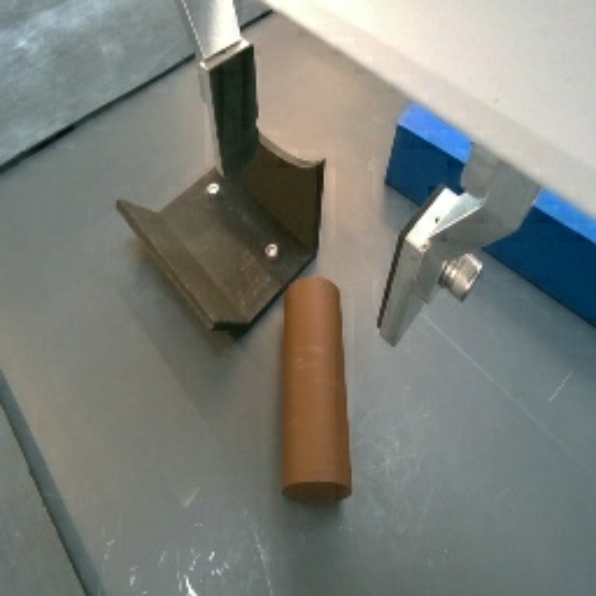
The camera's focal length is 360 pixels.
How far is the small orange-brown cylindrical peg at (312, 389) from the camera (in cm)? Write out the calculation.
Real span ≈ 3.6 cm
Opposite edges: (285, 389), (345, 389)
Span in the image = 345 − 285 = 60 px
Depth = focal length × real span / span in the image = 360 × 3.6 / 60 = 21.6 cm
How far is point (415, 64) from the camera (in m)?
0.07
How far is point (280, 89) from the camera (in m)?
0.41
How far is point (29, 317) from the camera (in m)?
0.28
